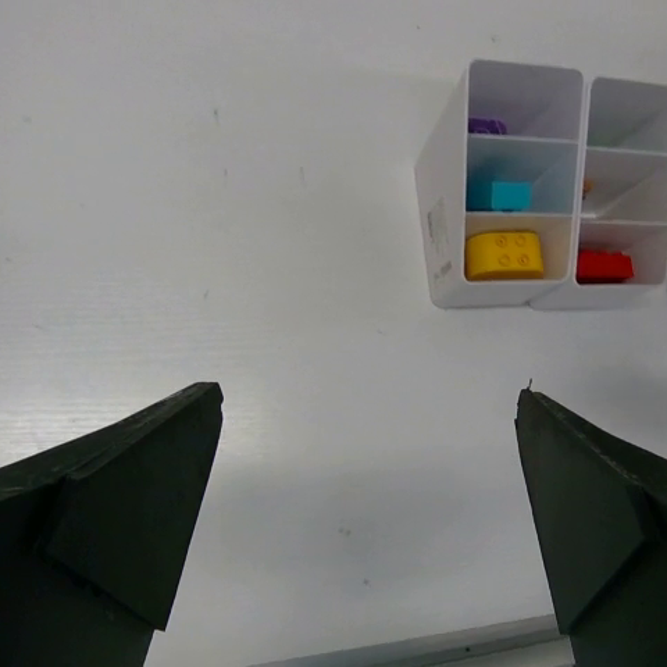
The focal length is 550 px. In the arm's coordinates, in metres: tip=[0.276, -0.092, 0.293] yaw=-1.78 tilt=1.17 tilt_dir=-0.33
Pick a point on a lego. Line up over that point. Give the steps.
Lego: pixel (496, 256)
Going straight down, the gripper lands at: (274, 457)
Offset right in the image ≈ 0.157 m
Offset up in the image ≈ 0.155 m
Image right, in the arm's axes = (cos(yaw), sin(yaw)) = (cos(-1.78), sin(-1.78)) = (-0.208, -0.978)
Image up, in the arm's axes = (-sin(yaw), cos(yaw)) = (0.978, -0.208)
Move = offset right × image right + offset up × image up = 0.157 × (-0.208, -0.978) + 0.155 × (0.978, -0.208) = (0.119, -0.186) m
Target = tip + move = (0.276, -0.092) + (0.119, -0.186) = (0.395, -0.278) m
Length of the move = √(0.119² + (-0.186)²) = 0.221 m
Lined up to begin with (within 0.02 m)? 0.221 ≥ 0.02, so no
